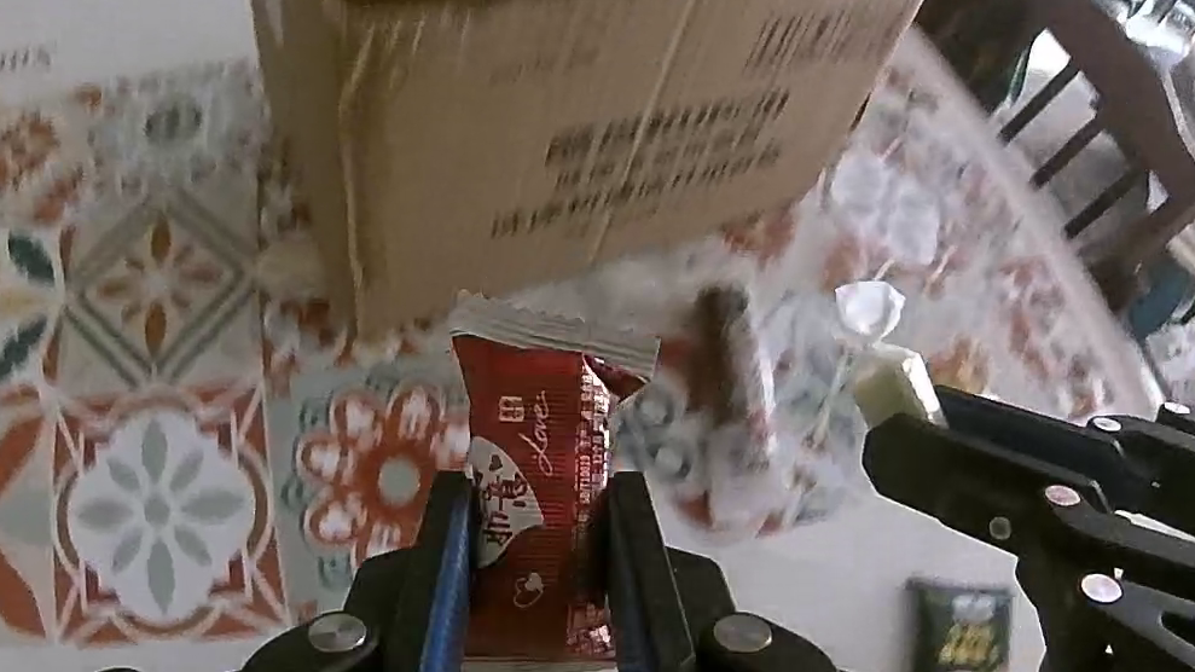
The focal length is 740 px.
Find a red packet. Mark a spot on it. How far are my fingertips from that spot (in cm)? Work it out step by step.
Where the fingertips would meet: at (536, 501), depth ≈ 13.1 cm
Red packet: at (543, 377), depth ≈ 11.1 cm
Forward = object depth - fingertip depth = 11.1 - 13.1 = -2.0 cm
Right of the fingertips ≈ 0.1 cm
Down from the fingertips ≈ -2.4 cm
Straight-line distance = √(forward² + right² + down²) = √((-2.0)² + 0.1² + (-2.4)²) = 3.1 cm
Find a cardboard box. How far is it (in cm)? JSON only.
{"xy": [549, 39], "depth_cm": 18.4}
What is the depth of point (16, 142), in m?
0.313
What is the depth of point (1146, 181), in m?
0.440
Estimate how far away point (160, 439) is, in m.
0.248
